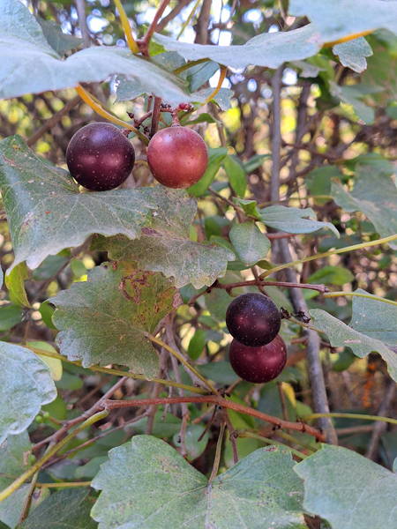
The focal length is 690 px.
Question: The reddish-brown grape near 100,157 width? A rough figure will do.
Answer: around 2 centimeters

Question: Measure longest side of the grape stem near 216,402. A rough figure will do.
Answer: around 7 centimeters

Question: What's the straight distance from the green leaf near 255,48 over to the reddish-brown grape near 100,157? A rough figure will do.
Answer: around 5 centimeters

